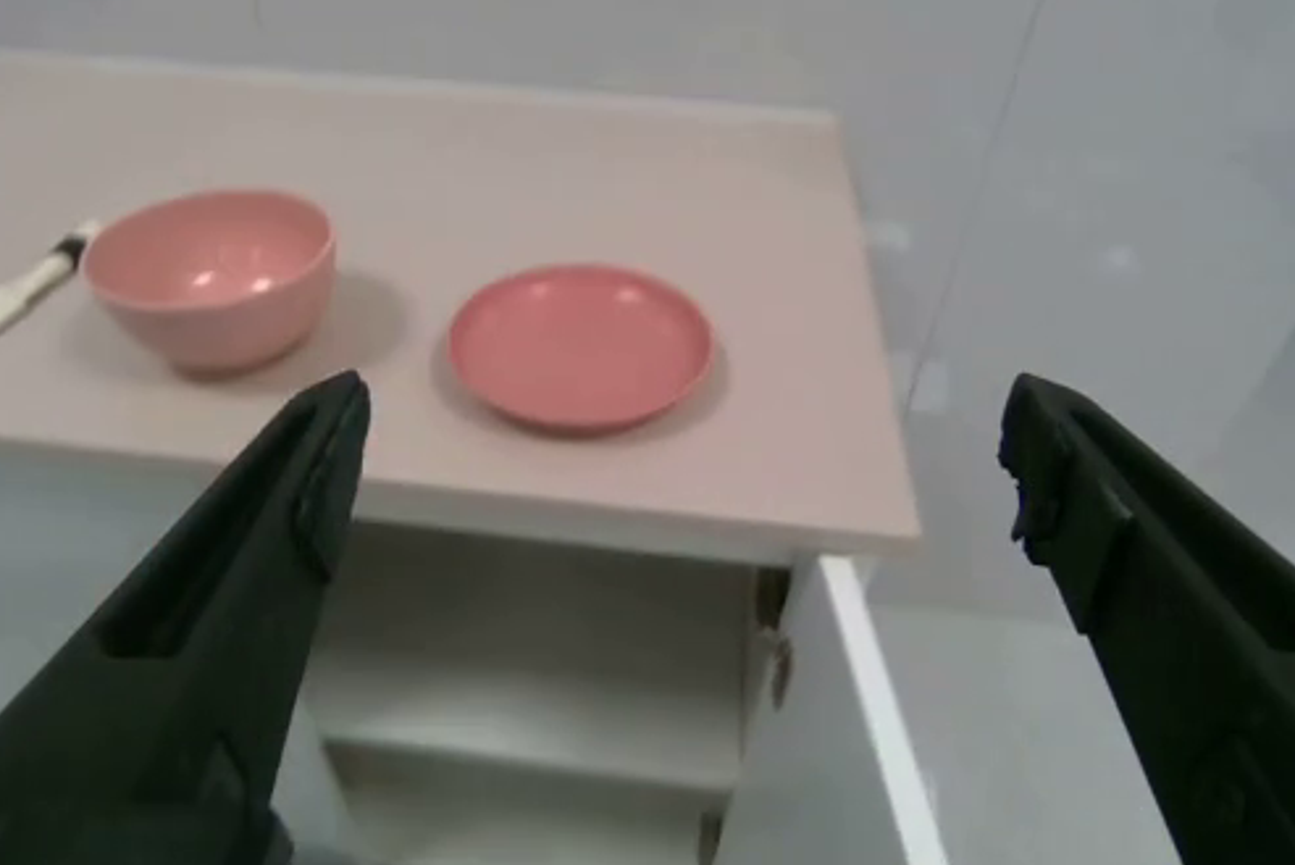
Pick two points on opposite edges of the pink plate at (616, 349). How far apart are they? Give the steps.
True size ≈ 16.9 cm
Edge pixels: (445, 349), (715, 349)
Apparent size = 715 - 445 = 270 px
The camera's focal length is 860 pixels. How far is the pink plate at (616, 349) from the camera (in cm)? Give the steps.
Distance from the camera = focal length × true size / apparent size = 860 × 16.9 / 270 = 53.8 cm
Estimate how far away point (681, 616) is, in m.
0.83
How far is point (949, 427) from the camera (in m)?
1.20
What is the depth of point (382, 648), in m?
0.80
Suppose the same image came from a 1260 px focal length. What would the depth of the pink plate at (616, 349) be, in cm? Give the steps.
Distance from the camera = focal length × true size / apparent size = 1260 × 16.9 / 270 = 78.9 cm
